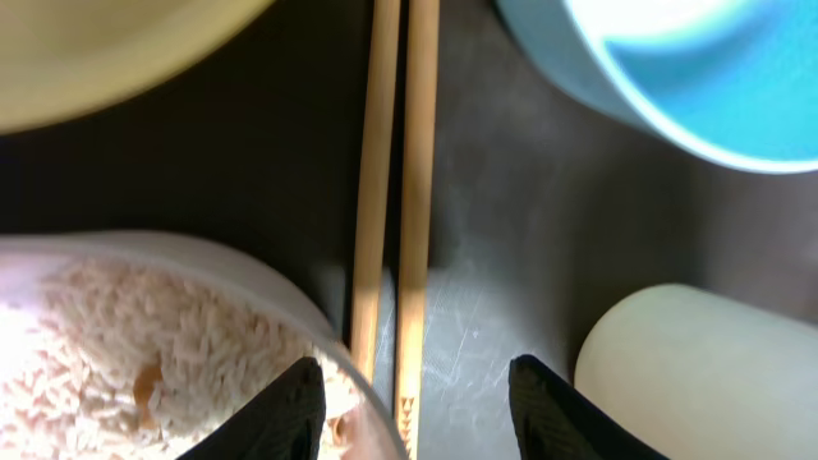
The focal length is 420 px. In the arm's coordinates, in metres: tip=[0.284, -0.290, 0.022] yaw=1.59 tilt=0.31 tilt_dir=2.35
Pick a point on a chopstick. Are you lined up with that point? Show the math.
Chopstick: pixel (373, 184)
Going straight down, the gripper lands at: (391, 332)
Error right in the picture ≈ -0.004 m
Error up in the picture ≈ 0.042 m
Picture right, in the arm's axes = (cos(yaw), sin(yaw)) = (cos(1.59), sin(1.59)) = (-0.019, 1.000)
Picture up, in the arm's axes = (-sin(yaw), cos(yaw)) = (-1.000, -0.019)
Move = error right * picture right + error up * picture up = -0.004 * (-0.019, 1.000) + 0.042 * (-1.000, -0.019) = (-0.042, -0.005) m
Goal = tip + move = (0.284, -0.290) + (-0.042, -0.005) = (0.242, -0.295) m
Length of the move = sqrt((-0.042)^2 + (-0.005)^2) = 0.042 m
Lined up (within 0.02 m)? 0.042 >= 0.02, so no
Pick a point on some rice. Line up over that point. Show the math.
Rice: pixel (129, 318)
Going straight down, the gripper lands at: (391, 332)
Error right in the picture ≈ -0.061 m
Error up in the picture ≈ 0.014 m
Picture right, in the arm's axes = (cos(yaw), sin(yaw)) = (cos(1.59), sin(1.59)) = (-0.019, 1.000)
Picture up, in the arm's axes = (-sin(yaw), cos(yaw)) = (-1.000, -0.019)
Move = error right * picture right + error up * picture up = -0.061 * (-0.019, 1.000) + 0.014 * (-1.000, -0.019) = (-0.013, -0.061) m
Goal = tip + move = (0.284, -0.290) + (-0.013, -0.061) = (0.271, -0.351) m
Length of the move = sqrt((-0.013)^2 + (-0.061)^2) = 0.062 m
Lined up before the move (within 0.02 m)? 0.062 >= 0.02, so no
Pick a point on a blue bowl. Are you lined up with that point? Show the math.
Blue bowl: pixel (694, 68)
Going straight down, the gripper lands at: (391, 332)
Error right in the picture ≈ 0.077 m
Error up in the picture ≈ 0.072 m
Picture right, in the arm's axes = (cos(yaw), sin(yaw)) = (cos(1.59), sin(1.59)) = (-0.019, 1.000)
Picture up, in the arm's axes = (-sin(yaw), cos(yaw)) = (-1.000, -0.019)
Move = error right * picture right + error up * picture up = 0.077 * (-0.019, 1.000) + 0.072 * (-1.000, -0.019) = (-0.073, 0.076) m
Goal = tip + move = (0.284, -0.290) + (-0.073, 0.076) = (0.211, -0.214) m
Length of the move = sqrt((-0.073)^2 + 0.076^2) = 0.105 m
Lined up (within 0.02 m)? 0.105 >= 0.02, so no
